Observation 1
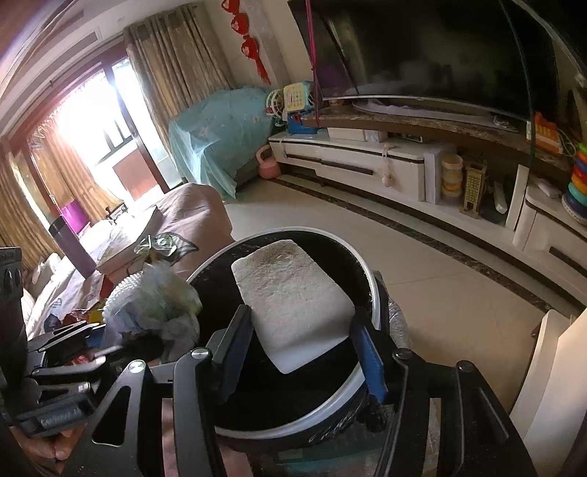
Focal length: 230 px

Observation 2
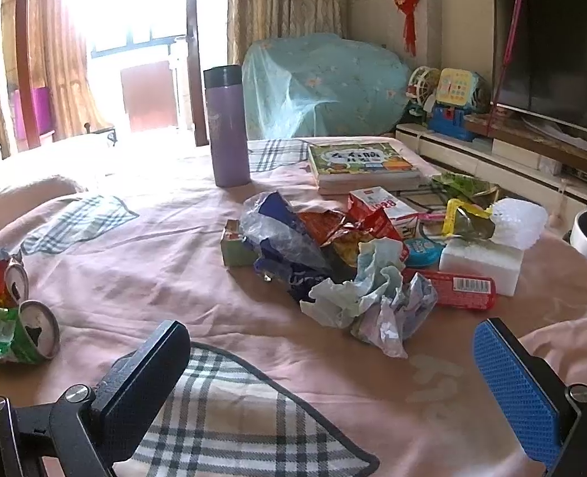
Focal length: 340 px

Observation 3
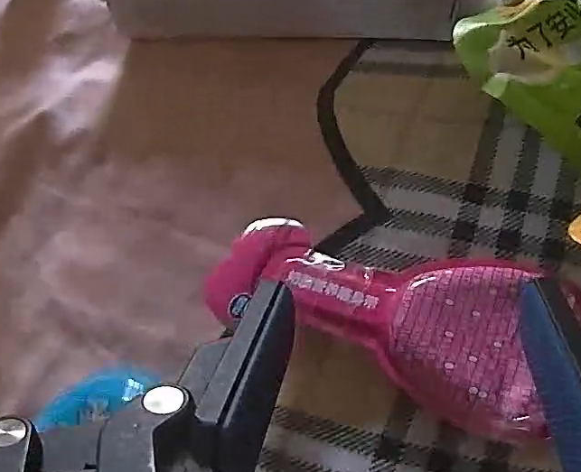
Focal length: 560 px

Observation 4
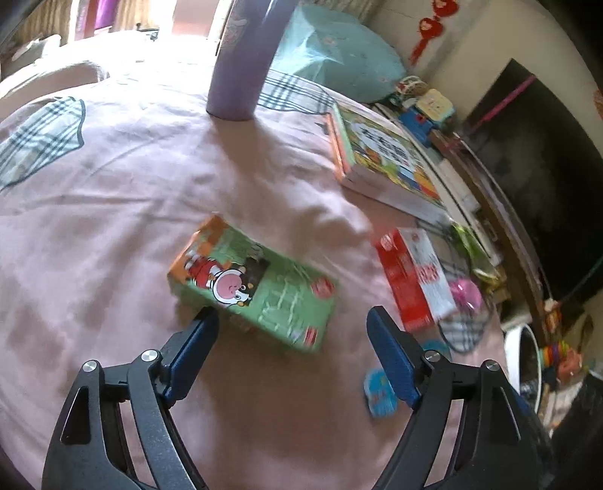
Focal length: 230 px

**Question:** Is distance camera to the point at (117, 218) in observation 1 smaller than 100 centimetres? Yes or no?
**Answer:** No.

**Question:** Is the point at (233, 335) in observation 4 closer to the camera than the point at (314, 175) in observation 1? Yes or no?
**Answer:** Yes.

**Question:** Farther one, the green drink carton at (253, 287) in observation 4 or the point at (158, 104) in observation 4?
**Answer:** The point at (158, 104) in observation 4.

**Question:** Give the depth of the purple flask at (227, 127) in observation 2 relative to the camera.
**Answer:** 51.8 centimetres.

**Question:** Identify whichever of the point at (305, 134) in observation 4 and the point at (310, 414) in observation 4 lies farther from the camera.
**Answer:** The point at (305, 134) in observation 4.

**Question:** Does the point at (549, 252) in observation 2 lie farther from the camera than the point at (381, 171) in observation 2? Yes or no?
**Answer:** No.

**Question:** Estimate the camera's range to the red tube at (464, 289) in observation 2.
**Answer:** 25.9 centimetres.

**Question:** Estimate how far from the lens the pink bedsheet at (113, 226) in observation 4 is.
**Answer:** 12.4 centimetres.

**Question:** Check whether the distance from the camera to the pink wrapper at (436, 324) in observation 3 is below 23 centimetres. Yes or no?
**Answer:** Yes.

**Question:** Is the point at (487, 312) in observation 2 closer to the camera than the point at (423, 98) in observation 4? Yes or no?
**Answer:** Yes.

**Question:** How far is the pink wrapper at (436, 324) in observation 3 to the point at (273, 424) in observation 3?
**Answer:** 5.1 centimetres.

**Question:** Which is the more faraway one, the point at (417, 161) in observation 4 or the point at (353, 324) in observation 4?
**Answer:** The point at (417, 161) in observation 4.

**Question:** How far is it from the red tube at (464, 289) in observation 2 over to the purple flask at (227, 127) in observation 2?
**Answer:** 41.9 centimetres.

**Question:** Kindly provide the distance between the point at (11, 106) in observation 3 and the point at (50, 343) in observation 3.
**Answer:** 13.7 centimetres.

